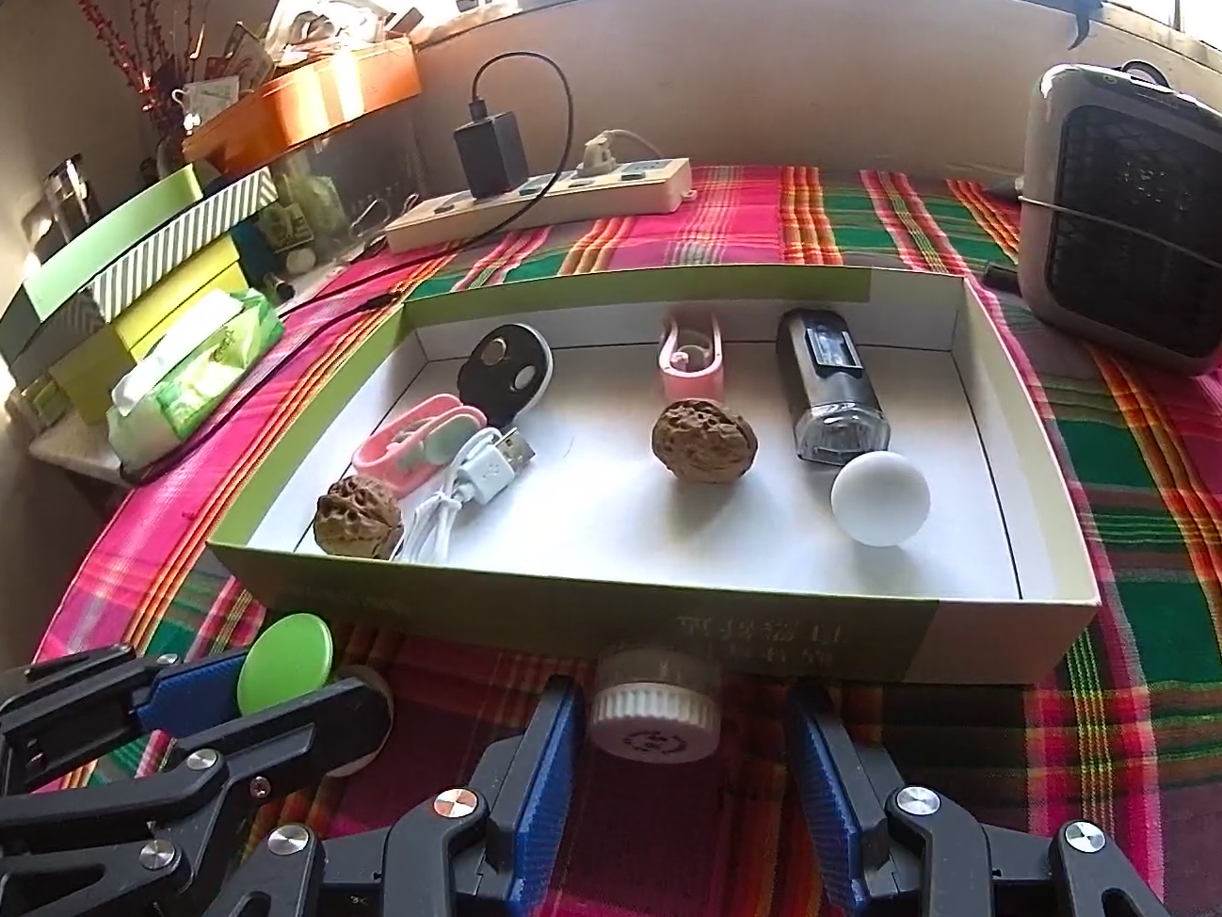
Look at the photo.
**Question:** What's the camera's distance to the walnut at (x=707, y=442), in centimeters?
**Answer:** 15.6 centimeters or so.

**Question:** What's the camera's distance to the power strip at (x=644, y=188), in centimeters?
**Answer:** 34.4 centimeters or so.

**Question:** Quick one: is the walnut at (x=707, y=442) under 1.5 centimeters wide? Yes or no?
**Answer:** no

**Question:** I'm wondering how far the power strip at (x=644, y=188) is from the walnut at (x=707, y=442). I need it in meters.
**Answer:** About 0.289 meters apart.

